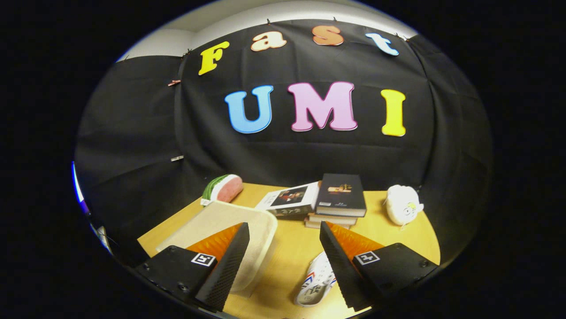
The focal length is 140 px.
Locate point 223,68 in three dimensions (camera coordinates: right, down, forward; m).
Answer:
(-0.445, -0.787, 0.727)

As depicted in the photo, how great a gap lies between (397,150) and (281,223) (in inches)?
30.99

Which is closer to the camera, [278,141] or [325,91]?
[325,91]

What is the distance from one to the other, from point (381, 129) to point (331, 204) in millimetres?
585

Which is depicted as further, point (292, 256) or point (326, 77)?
point (326, 77)

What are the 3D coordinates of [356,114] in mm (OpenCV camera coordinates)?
(378, -318, 679)

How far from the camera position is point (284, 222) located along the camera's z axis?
53.3cm

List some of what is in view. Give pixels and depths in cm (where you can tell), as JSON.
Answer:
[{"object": "wooden table", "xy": [292, 248], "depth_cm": 40.1}, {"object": "white sneaker", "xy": [316, 283]}]

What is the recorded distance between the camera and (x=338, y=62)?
0.585 metres

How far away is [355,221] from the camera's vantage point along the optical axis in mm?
416

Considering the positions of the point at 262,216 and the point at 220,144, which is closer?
the point at 262,216

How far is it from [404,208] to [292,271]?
0.449m

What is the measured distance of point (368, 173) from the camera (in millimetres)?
772

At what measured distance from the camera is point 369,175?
2.541ft

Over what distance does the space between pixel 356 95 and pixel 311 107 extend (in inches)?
10.71

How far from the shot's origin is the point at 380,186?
2.547 ft

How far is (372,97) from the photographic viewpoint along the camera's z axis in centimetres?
61.8

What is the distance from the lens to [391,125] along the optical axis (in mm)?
644
